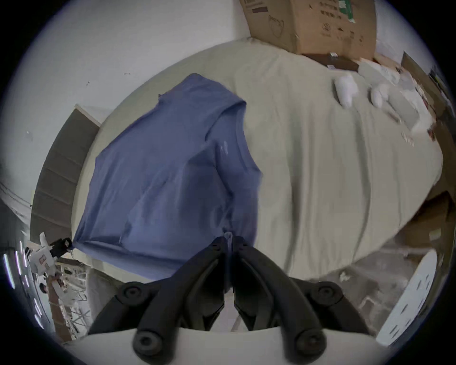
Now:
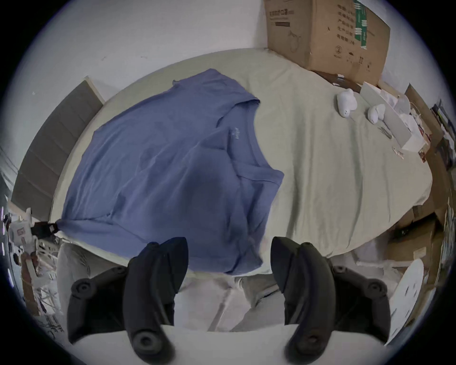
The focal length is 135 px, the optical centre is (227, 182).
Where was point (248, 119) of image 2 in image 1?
[236, 127]
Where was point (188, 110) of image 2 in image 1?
[177, 126]
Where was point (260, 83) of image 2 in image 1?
[245, 82]
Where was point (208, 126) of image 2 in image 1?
[198, 142]
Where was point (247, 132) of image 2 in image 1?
[238, 142]
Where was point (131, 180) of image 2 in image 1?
[136, 209]
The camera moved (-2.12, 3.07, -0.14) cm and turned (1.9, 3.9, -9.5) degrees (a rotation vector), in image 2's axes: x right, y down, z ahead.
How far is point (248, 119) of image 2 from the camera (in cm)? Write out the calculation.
In image 1: (236, 127)
Lens distortion: too large to triangulate
Depth ~ 23.3 cm
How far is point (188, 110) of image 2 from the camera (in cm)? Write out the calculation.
In image 1: (177, 126)
Lens distortion: too large to triangulate
Depth ~ 27.9 cm
